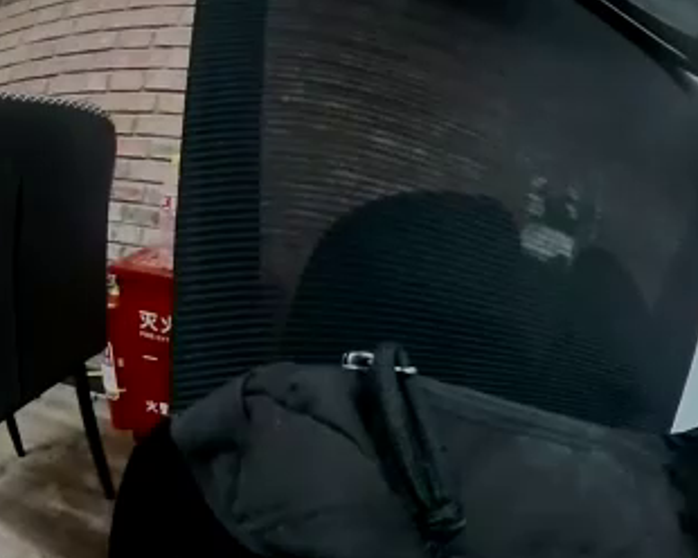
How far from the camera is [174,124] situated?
0.828 m

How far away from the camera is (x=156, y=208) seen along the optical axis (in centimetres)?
86.8

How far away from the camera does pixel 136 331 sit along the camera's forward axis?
0.730 meters

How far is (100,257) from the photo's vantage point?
491mm

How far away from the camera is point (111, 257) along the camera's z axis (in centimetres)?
89.3

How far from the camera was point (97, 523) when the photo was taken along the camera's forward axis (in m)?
0.538

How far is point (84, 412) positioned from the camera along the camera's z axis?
1.810 ft

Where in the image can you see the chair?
(440, 154)

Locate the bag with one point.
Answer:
[496,480]

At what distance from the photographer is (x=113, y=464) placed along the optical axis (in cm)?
72.3

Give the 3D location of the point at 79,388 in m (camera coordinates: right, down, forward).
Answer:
(-0.504, 0.164, 0.534)
